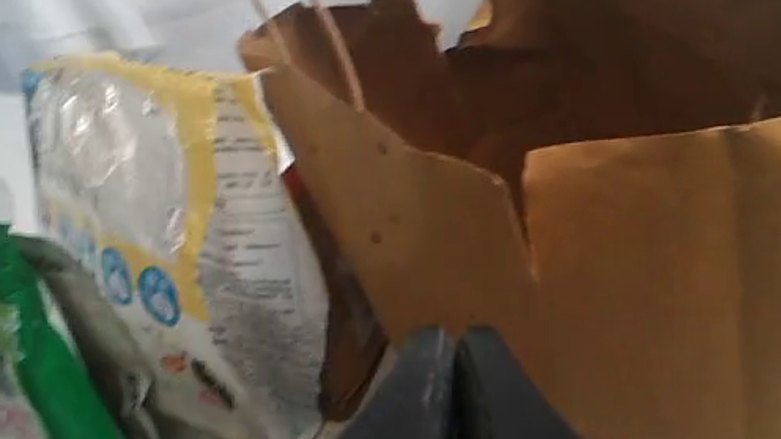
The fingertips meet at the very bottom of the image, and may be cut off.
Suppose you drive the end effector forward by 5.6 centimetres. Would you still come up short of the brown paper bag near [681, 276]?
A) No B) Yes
B) Yes

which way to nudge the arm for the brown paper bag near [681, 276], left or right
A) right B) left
A) right

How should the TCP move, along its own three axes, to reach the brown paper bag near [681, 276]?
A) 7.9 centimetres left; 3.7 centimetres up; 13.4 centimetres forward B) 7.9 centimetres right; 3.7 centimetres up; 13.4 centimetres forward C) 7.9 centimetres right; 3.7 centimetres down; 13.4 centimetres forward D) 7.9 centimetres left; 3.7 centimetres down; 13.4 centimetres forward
C) 7.9 centimetres right; 3.7 centimetres down; 13.4 centimetres forward

